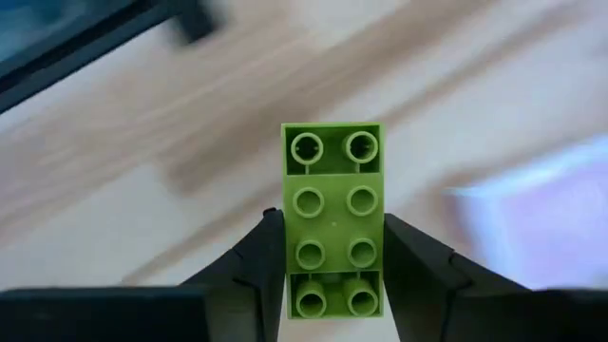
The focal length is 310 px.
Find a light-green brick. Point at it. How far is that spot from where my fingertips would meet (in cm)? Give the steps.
Where the fingertips would meet: pixel (334, 225), depth ≈ 10.9 cm
Light-green brick: pixel (333, 218), depth ≈ 9.5 cm
Forward = object depth − fingertip depth = 9.5 − 10.9 = -1.4 cm
Right of the fingertips ≈ -0.1 cm
Down from the fingertips ≈ -0.4 cm
Straight-line distance = √(forward² + right² + down²) = √((-1.4)² + (-0.1)² + (-0.4)²) = 1.5 cm
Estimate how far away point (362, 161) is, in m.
0.095
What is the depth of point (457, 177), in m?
0.163
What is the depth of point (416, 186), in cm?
16.2
